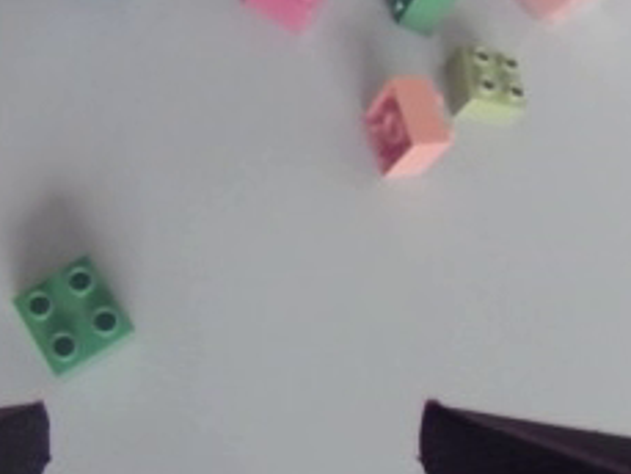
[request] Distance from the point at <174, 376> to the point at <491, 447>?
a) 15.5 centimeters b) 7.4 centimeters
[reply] a
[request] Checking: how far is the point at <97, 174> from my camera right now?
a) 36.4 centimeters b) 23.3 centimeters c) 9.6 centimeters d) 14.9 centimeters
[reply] b
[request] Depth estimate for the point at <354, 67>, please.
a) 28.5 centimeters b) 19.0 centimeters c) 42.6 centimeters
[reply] a
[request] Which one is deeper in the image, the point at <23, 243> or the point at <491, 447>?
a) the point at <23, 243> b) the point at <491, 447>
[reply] a
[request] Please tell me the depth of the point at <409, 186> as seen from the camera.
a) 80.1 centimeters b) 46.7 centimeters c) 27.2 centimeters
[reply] c
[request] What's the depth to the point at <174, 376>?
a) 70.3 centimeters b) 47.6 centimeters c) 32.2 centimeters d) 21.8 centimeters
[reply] d
